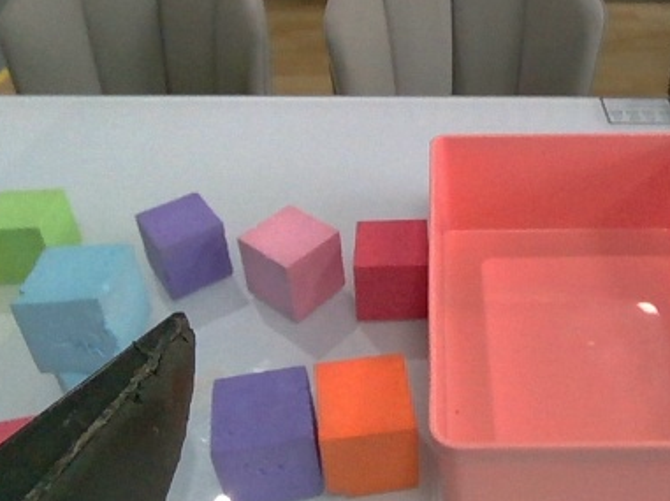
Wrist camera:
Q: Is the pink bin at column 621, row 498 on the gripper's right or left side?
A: right
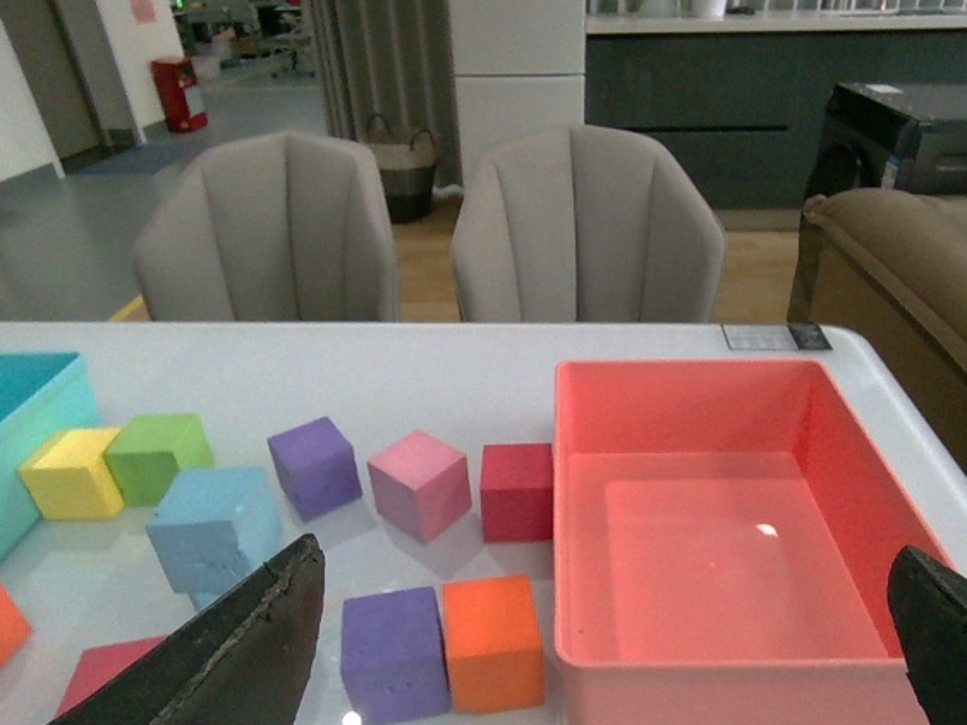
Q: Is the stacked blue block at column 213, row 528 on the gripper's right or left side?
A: left
